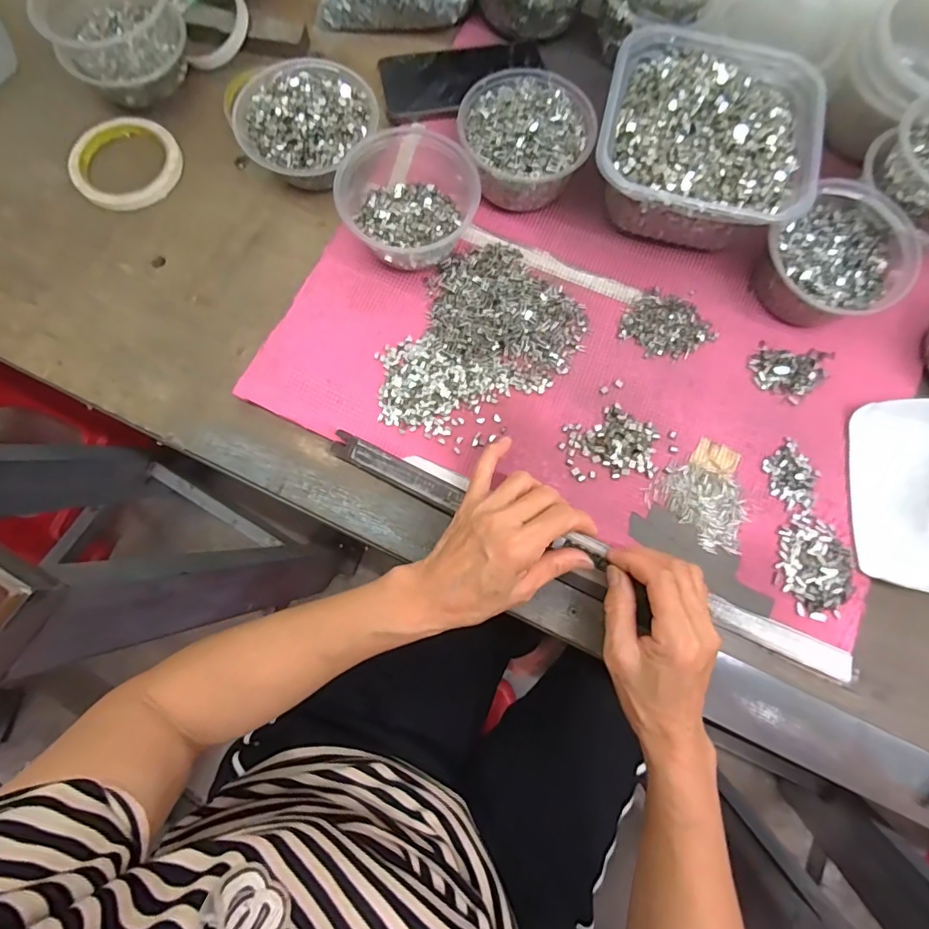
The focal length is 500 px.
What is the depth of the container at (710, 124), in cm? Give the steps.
Edge pixels: (598, 134), (824, 134)
True size ≈ 20.0 cm
Size in pixels = 824 - 598 = 226 px
Distance from the camera = focal length * true size / size in pixels = 500 * 20.0 / 226 = 44.2 cm
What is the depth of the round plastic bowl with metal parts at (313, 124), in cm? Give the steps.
Edge pixels: (346, 66), (264, 169)
True size ≈ 11.8 cm
Size in pixels = sqrt((346 - 264)^2 + (169 - 66)^2) = 132 px
Distance from the camera = focal length * true size / size in pixels = 500 * 11.8 / 132 = 44.7 cm
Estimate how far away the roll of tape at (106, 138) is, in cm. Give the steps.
Edge pixels: (67, 163), (183, 163)
True size ≈ 11.1 cm
Size in pixels = 183 - 67 = 116 px
Distance from the camera = focal length * true size / size in pixels = 500 * 11.1 / 116 = 47.8 cm
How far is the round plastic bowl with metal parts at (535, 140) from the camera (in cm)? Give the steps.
Edge pixels: (525, 68), (525, 212)
True size ≈ 12.9 cm
Size in pixels = 212 - 68 = 144 px
Distance from the camera = focal length * true size / size in pixels = 500 * 12.9 / 144 = 44.8 cm
